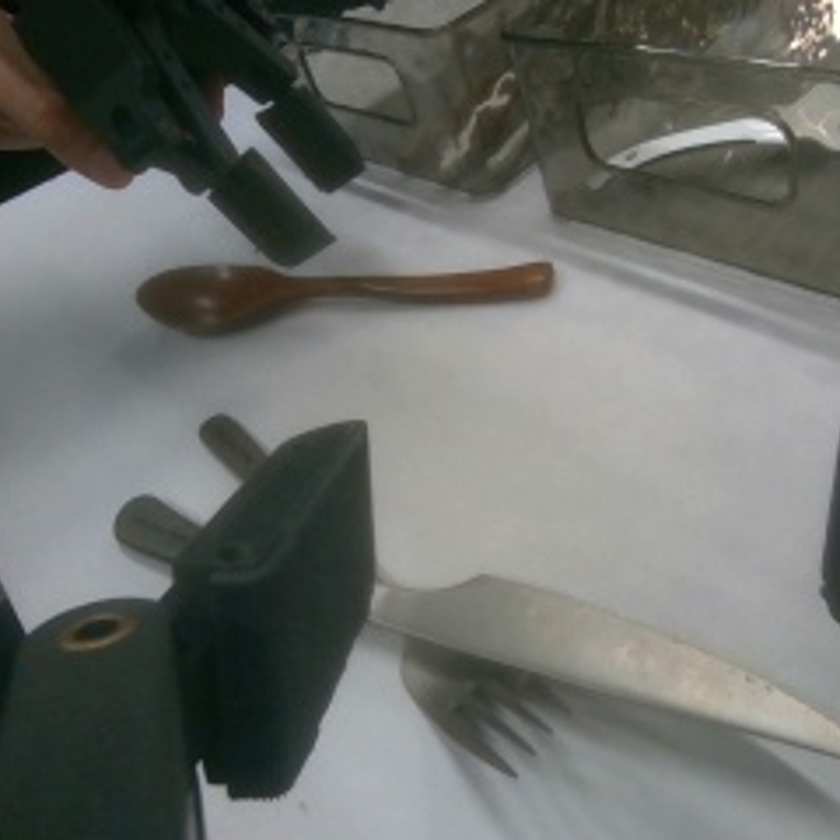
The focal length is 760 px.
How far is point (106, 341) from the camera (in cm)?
33.8
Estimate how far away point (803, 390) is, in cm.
23.0
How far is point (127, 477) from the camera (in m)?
0.273
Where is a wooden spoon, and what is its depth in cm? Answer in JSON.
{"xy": [204, 299], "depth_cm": 31.3}
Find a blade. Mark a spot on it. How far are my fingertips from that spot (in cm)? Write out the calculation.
Where the fingertips would meet: pixel (591, 465), depth ~ 11.2 cm
Blade: pixel (519, 624), depth ~ 18.1 cm
Forward = object depth - fingertip depth = 18.1 - 11.2 = 6.9 cm
Right of the fingertips ~ -1.2 cm
Down from the fingertips ~ 4.2 cm
Total distance = sqrt(forward**2 + right**2 + down**2) = sqrt(6.9**2 + (-1.2)**2 + 4.2**2) = 8.2 cm
